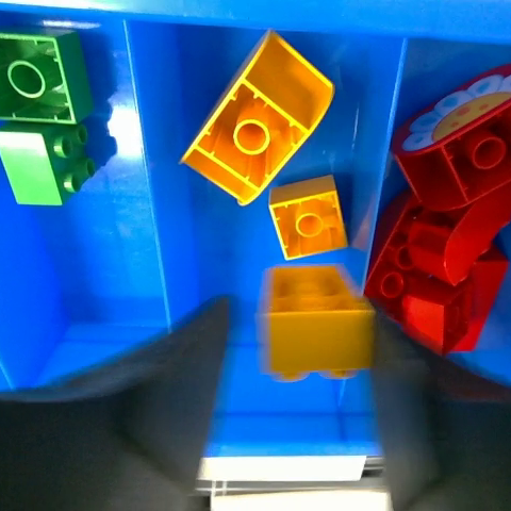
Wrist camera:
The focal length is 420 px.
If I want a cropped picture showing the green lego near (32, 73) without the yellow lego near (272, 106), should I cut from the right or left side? right
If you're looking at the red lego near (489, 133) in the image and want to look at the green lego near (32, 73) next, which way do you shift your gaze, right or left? left
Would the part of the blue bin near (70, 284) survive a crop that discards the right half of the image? yes
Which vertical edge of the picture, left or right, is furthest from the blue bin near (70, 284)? right
